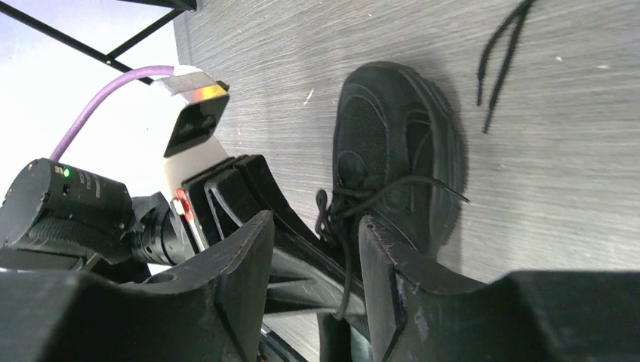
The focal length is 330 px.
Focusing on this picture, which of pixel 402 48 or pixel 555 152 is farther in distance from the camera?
pixel 402 48

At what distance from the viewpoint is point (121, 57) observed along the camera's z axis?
651mm

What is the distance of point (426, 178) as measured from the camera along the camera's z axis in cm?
21.6

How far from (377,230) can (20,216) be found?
0.209 m

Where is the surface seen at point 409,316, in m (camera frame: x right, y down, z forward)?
(0.018, 0.027, 0.066)

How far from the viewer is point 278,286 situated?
0.213 metres

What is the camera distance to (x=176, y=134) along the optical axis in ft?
0.604

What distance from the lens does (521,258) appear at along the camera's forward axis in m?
0.222

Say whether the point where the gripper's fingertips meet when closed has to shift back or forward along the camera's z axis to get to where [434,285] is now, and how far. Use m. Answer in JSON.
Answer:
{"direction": "back", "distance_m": 0.084}

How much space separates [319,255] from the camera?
0.682 feet

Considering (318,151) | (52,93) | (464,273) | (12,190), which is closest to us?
(12,190)

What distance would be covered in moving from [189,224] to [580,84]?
240 millimetres

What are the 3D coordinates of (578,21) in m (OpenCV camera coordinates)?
(0.141, -0.088, 0.178)

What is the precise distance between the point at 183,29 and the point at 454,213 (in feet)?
1.989

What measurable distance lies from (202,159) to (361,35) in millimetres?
184

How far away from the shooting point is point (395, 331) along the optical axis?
76 mm

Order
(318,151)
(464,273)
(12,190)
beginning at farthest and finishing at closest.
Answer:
(318,151)
(464,273)
(12,190)

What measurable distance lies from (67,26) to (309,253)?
0.698 m

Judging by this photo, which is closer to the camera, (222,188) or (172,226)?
(222,188)

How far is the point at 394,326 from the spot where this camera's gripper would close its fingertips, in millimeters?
76

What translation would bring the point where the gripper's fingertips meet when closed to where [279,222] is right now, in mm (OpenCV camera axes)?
(-24, 9, 59)

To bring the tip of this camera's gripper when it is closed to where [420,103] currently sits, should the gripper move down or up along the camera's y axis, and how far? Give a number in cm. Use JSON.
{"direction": "up", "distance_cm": 6.9}

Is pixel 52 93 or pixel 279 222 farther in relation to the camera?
pixel 52 93

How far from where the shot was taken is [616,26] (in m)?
0.167

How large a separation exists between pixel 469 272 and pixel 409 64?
0.172 meters

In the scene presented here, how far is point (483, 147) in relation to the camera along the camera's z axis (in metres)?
0.228

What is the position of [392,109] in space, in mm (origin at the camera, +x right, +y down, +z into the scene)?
(46, -47, 212)
